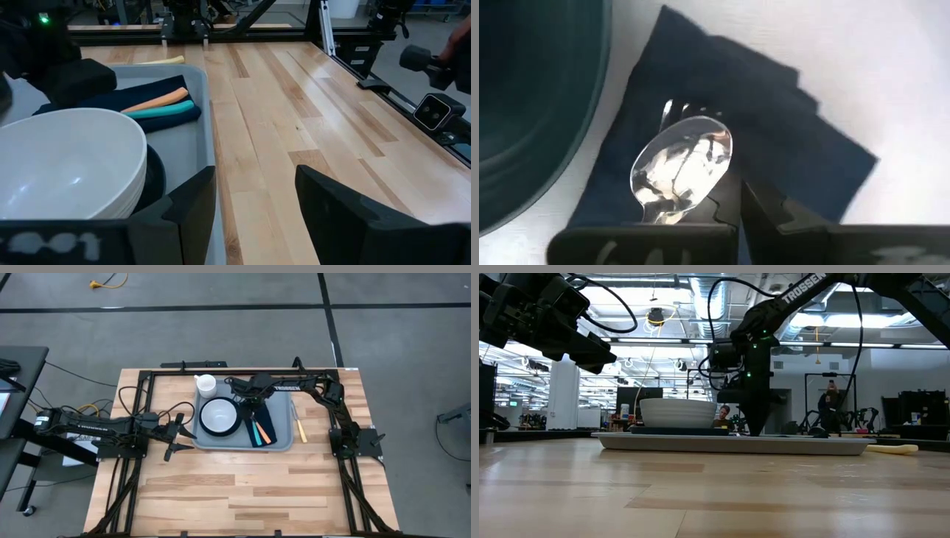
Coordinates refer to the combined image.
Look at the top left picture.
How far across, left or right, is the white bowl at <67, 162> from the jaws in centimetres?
left by 18 cm
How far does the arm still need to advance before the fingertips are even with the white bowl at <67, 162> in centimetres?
12 cm
